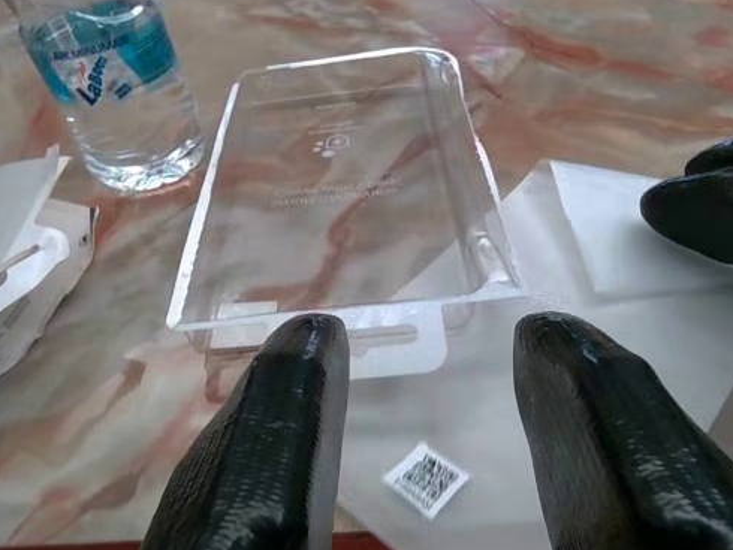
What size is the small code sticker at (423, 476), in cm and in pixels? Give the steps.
Physical span: about 1.5 cm
Edges: (403, 459), (451, 500)
Apparent span = sqrt((451 - 403)^2 + (500 - 459)^2) = 63 px
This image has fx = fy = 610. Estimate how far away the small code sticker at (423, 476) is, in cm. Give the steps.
Distance = focal length * physical span / apparent span = 610 * 1.5 / 63 = 14.5 cm
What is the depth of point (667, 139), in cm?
24.5
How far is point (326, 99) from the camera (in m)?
0.30
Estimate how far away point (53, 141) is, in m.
0.30
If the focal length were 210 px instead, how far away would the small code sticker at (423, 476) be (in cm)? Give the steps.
Distance = focal length * physical span / apparent span = 210 * 1.5 / 63 = 5.0 cm
